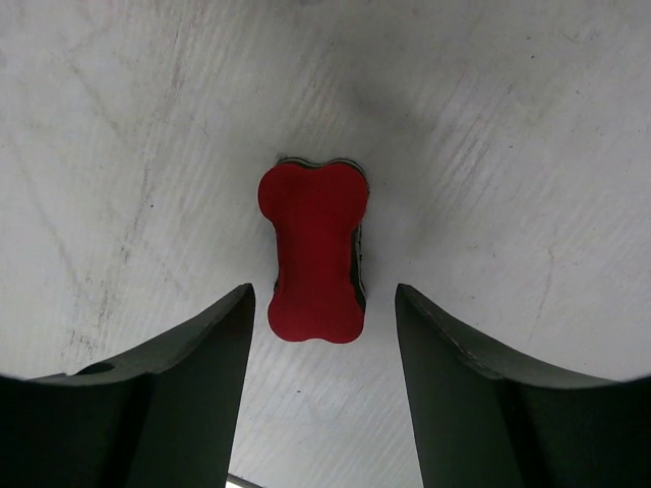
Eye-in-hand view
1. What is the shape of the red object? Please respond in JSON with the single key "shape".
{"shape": "bone"}
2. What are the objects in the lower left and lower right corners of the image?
They are the black fingers of a gripper.
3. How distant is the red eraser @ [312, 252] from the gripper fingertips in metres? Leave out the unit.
0.017
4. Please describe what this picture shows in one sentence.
A red, bone-shaped object with a dark underside lies on a scuffed, pale grey surface, with two black gripper fingers reaching in from the bottom of the view.
